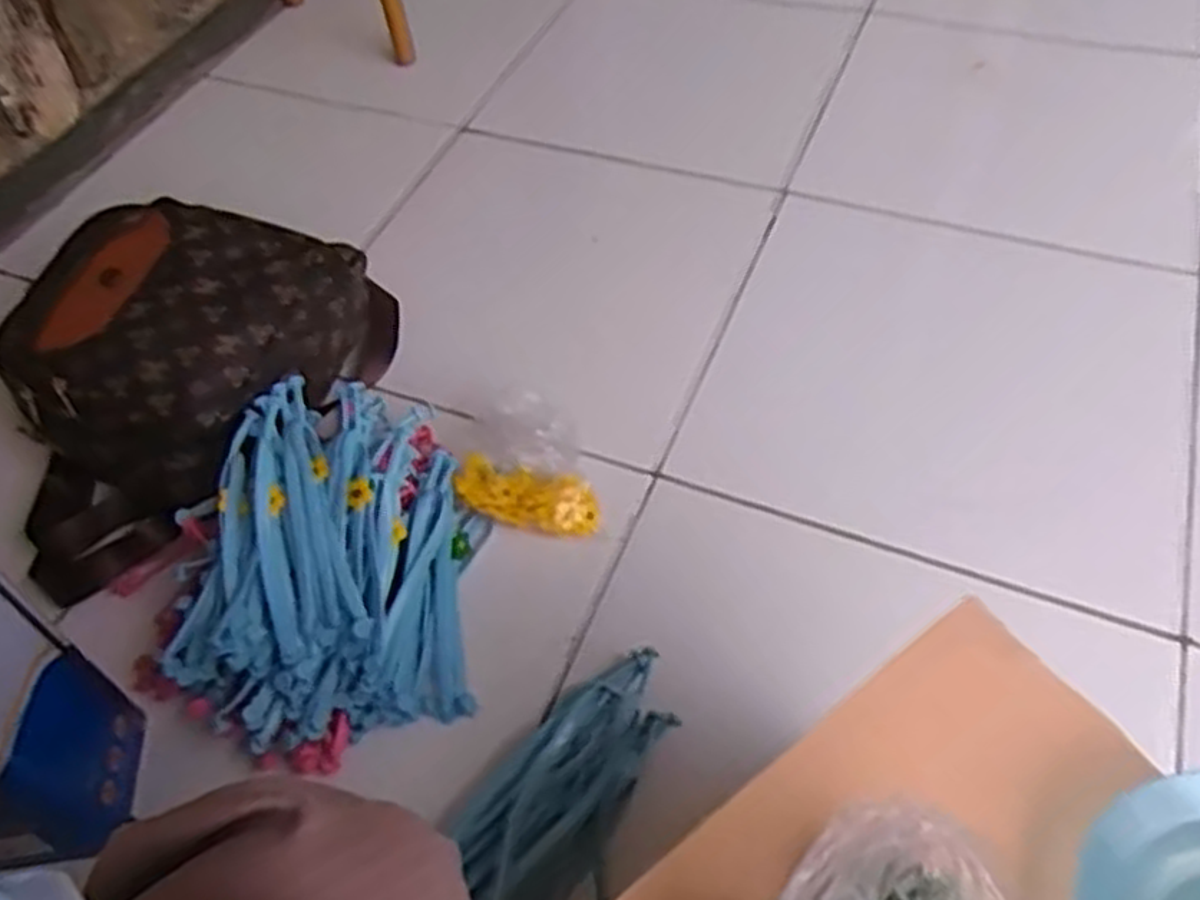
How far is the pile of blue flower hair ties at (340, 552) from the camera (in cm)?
72.3
